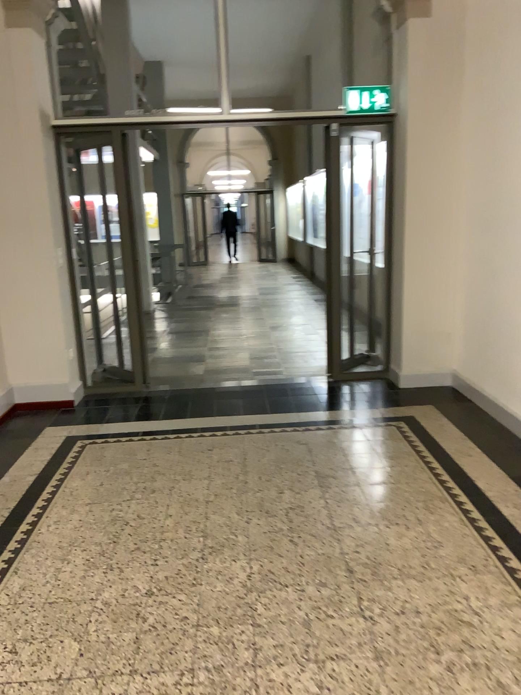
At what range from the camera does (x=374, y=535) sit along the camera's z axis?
2611 mm

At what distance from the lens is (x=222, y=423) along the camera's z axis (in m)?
4.07

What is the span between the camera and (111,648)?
1.98 metres

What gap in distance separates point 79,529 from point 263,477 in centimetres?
100

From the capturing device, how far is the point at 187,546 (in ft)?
8.46

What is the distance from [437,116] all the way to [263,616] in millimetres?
3730

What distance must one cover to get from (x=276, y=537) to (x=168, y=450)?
124 cm

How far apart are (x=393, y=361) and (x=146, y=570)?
305 cm

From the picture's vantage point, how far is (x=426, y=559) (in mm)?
2420

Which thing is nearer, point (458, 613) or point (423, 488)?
point (458, 613)

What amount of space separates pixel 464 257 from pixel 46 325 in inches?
130

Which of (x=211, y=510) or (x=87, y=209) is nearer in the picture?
(x=211, y=510)

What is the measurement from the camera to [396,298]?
472cm

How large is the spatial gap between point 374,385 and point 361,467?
5.09 feet

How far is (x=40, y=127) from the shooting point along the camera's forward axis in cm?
432

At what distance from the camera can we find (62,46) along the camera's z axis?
4.39 metres

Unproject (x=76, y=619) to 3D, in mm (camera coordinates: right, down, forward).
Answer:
(-686, 1011, 2137)

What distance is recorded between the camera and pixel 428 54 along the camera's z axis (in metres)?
4.23

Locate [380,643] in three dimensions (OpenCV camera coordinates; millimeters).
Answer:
(402, 1012, 1963)

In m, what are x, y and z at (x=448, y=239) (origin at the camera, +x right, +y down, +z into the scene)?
(1.46, -0.83, 4.52)

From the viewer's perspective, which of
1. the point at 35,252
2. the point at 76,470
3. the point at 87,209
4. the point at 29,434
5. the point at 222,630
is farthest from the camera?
the point at 87,209

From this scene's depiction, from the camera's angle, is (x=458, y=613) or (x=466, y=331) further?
(x=466, y=331)

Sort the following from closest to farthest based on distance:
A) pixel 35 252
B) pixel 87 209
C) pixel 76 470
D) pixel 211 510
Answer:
1. pixel 211 510
2. pixel 76 470
3. pixel 35 252
4. pixel 87 209
